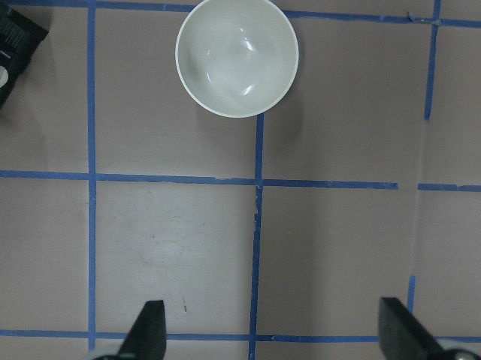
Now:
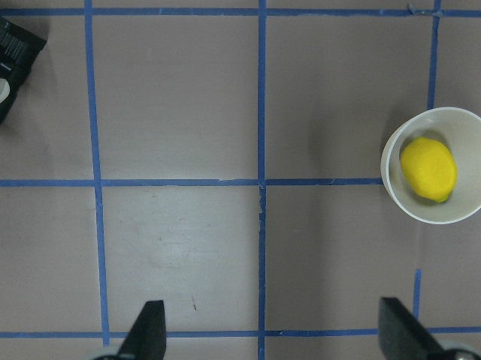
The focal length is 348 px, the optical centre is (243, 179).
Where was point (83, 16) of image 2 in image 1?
[86, 9]
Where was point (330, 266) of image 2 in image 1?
[324, 270]
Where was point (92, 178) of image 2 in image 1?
[86, 171]
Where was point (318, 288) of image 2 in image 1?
[311, 292]
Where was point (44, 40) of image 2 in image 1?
[46, 31]
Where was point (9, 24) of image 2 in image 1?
[11, 11]
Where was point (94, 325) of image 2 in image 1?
[80, 324]
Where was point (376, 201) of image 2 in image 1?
[372, 205]
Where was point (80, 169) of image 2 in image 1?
[74, 162]
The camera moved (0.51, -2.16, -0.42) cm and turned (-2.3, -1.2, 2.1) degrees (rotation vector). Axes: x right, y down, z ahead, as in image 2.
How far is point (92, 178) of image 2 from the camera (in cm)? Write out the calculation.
Match in image 1: (86, 171)
Lens distortion: small
Without the rotation = (86, 171) rotated by (2.3, 1.2, -2.1) degrees = (94, 163)
Parallax in y = 163 - 178 = -15 px
Pixels from centre = 163 - 179 = -16 px
Depth = (focal length * move down - pixels from centre * move ahead) / parallax = (348 * (-2.16) - (-16) * (-0.42)) / (-15) = (-751.68 - 6.72) / (-15) = -758.4 / (-15) = 50.6 cm
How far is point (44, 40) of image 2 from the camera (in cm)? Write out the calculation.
Match in image 1: (46, 31)
Lens distortion: small
Without the rotation = (46, 31) rotated by (2.3, 1.2, -2.1) degrees = (47, 23)
Parallax in y = 23 - 40 = -17 px
Pixels from centre = 23 - 179 = -156 px
Depth = (focal length * move down - pixels from centre * move ahead) / parallax = (348 * (-2.16) - (-156) * (-0.42)) / (-17) = (-751.68 - 65.52) / (-17) = -817.2 / (-17) = 48.1 cm
